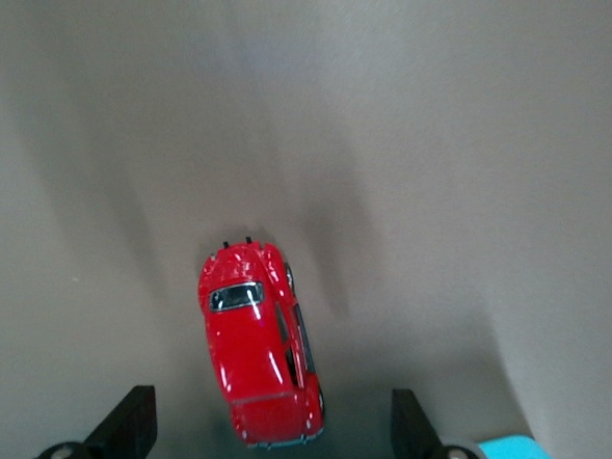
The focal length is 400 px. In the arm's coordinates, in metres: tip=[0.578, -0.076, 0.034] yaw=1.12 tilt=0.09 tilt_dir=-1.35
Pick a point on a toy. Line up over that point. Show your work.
Toy: at (260, 343)
Going straight down, the gripper lands at: (281, 380)
Gap right in the image ~ -0.009 m
Gap up in the image ~ 0.018 m
Image right, in the arm's axes = (cos(yaw), sin(yaw)) = (cos(1.12), sin(1.12)) = (0.436, 0.900)
Image up, in the arm's axes = (-sin(yaw), cos(yaw)) = (-0.900, 0.436)
Move = gap right * image right + gap up * image up = -0.009 * (0.436, 0.900) + 0.018 * (-0.900, 0.436) = (-0.020, 0.000) m
Target = tip + move = (0.578, -0.076) + (-0.020, 0.000) = (0.558, -0.076) m
Length of the move = sqrt((-0.020)**2 + 0.000**2) = 0.02000 m
Lined up before moving (within 0.02 m)? 0.02000 >= 0.02, so no
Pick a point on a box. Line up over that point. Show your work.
Box: at (513, 451)
Going straight down, the gripper lands at: (281, 380)
Gap right in the image ~ 0.109 m
Gap up in the image ~ -0.043 m
Image right, in the arm's axes = (cos(yaw), sin(yaw)) = (cos(1.12), sin(1.12)) = (0.436, 0.900)
Image up, in the arm's axes = (-sin(yaw), cos(yaw)) = (-0.900, 0.436)
Move = gap right * image right + gap up * image up = 0.109 * (0.436, 0.900) + (-0.043) * (-0.900, 0.436) = (0.086, 0.079) m
Target = tip + move = (0.578, -0.076) + (0.086, 0.079) = (0.664, 0.003) m
Length of the move = sqrt(0.086**2 + 0.079**2) = 0.117 m
Lined up before moving (within 0.02 m)? 0.117 >= 0.02, so no
